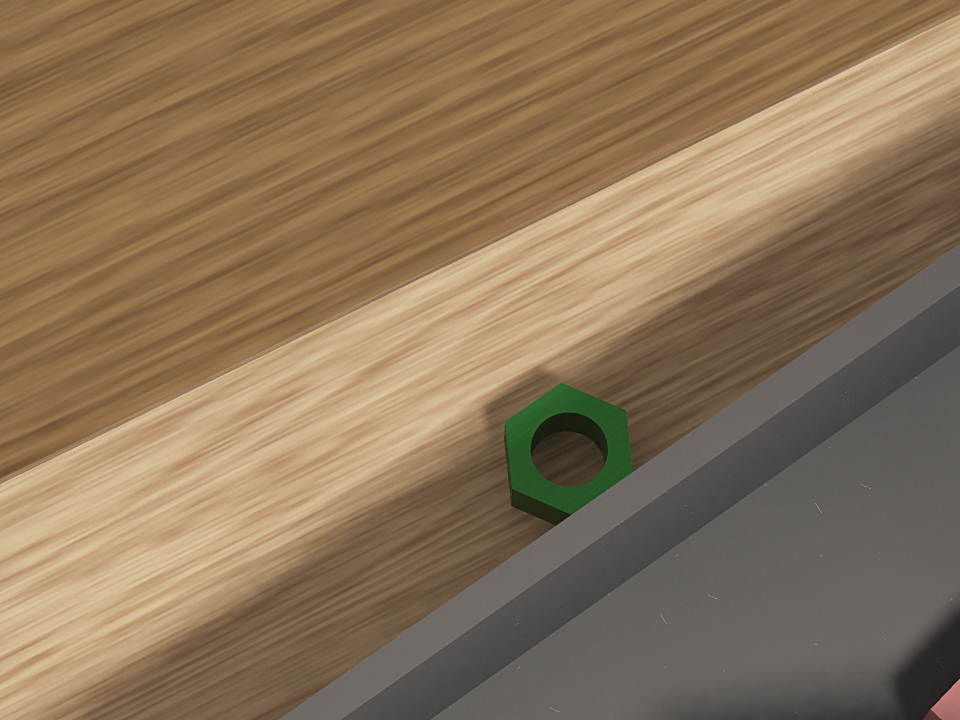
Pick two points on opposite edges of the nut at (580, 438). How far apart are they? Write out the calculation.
True size: about 3.7 cm
Edge pixels: (509, 488), (623, 409)
Size in pixels = sqrt((623 - 509)^2 + (488 - 409)^2) = 139 px
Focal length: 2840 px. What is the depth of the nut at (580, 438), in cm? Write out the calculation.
Depth = focal length * true size / size in pixels = 2840 * 3.7 / 139 = 75.6 cm
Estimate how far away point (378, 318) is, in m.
0.774
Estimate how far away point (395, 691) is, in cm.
67.6
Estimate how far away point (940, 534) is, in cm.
75.2
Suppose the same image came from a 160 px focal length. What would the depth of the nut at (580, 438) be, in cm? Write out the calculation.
Depth = focal length * true size / size in pixels = 160 * 3.7 / 139 = 4.3 cm
